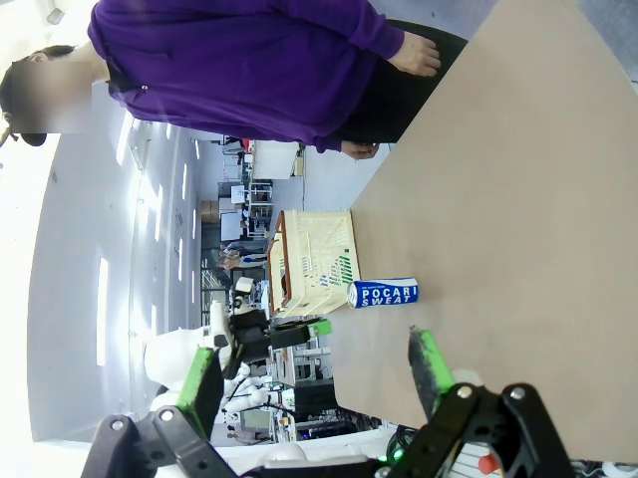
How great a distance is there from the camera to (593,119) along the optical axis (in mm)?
287

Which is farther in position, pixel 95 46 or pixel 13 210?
pixel 13 210

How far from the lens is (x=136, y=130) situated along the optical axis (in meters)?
3.873

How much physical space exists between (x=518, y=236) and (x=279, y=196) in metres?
4.757

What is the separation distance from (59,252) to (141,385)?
6.230 ft

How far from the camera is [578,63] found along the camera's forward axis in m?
0.291

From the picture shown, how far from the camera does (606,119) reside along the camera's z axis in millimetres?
270

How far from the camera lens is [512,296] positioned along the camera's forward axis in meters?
0.426

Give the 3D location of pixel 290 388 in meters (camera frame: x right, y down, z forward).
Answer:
(-0.261, 1.284, 3.065)

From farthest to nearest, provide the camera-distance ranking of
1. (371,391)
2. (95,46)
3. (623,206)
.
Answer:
(371,391) → (95,46) → (623,206)

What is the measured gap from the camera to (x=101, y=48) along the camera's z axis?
0.527 metres

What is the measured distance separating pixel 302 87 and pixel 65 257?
281.8 centimetres

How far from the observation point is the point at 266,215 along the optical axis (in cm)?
500.9

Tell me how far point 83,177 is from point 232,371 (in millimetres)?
3134

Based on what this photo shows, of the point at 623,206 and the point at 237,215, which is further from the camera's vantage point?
the point at 237,215

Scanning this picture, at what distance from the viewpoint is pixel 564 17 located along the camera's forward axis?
0.961 ft

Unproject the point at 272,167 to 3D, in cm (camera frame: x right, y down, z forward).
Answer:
(-62.5, -104.1, 469.3)

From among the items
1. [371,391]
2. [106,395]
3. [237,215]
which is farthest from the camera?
[237,215]

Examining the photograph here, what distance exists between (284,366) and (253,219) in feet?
8.096

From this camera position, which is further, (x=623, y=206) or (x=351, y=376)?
(x=351, y=376)

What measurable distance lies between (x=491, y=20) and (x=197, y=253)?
4727 mm

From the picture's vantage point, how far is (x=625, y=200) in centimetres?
25.9

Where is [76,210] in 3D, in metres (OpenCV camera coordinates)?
(-2.164, -0.316, 2.692)
